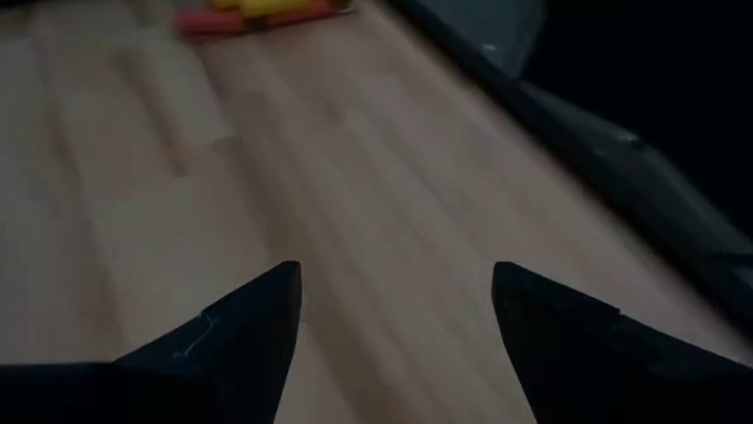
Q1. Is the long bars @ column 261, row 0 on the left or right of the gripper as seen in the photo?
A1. Left

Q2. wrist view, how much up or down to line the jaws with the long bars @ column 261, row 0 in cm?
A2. 10.8 cm up

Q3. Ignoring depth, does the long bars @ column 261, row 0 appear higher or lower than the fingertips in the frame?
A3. Higher

